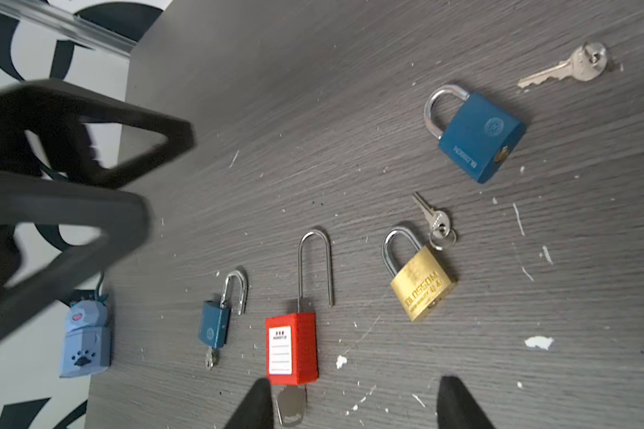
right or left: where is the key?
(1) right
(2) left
1
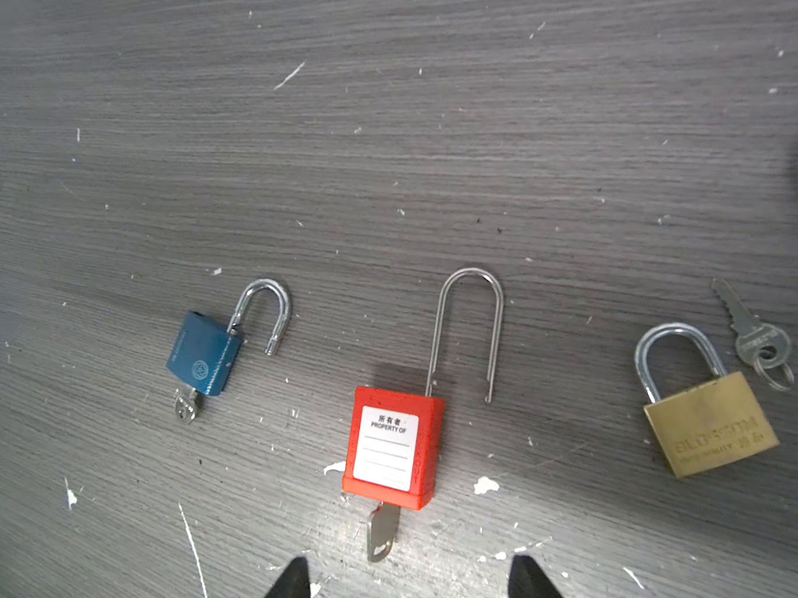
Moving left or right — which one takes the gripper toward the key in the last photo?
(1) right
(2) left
1
